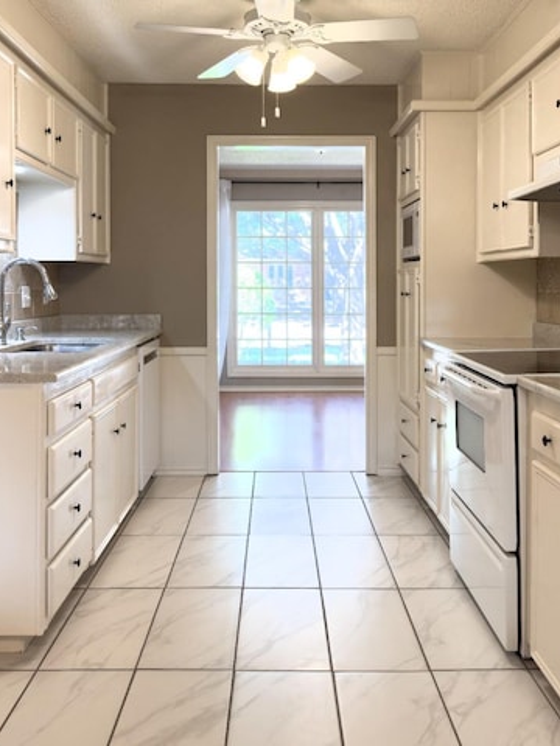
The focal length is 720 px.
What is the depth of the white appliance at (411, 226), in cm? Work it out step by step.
Endpoints: (410, 202), (410, 261)
True size ≈ 33.8 cm
Size in pixels = 261 − 202 = 59 px
Distance = focal length × true size / size in pixels = 720 × 33.8 / 59 = 412.5 cm
